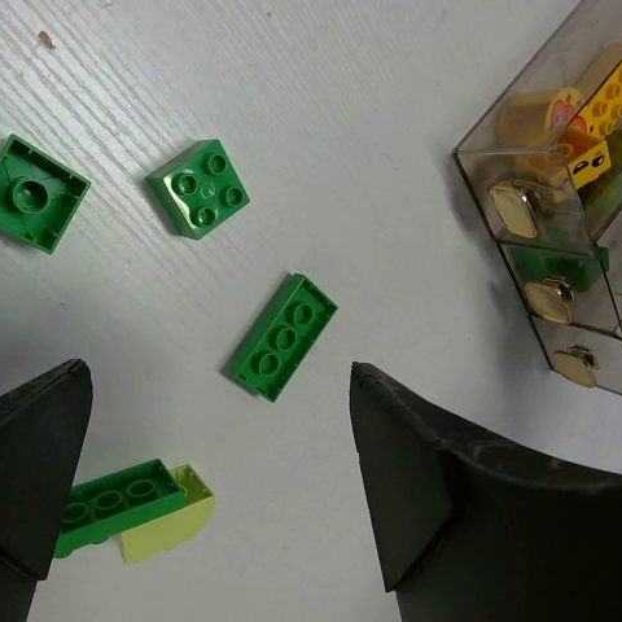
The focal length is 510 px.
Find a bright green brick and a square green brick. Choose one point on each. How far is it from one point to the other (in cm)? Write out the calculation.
Bright green brick: pixel (106, 506), depth ≈ 24.2 cm
Square green brick: pixel (198, 188), depth ≈ 21.7 cm
Offset in the image plane ≈ 15.2 cm
Depth offset = 24.2 − 21.7 = 2.5 cm
Distance = √(offset in the image plane² + depth offset²) = √(15.2² + 2.5²) = 15.4 cm
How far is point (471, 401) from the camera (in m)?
0.384
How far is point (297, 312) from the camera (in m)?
0.275
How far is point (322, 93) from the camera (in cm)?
25.6
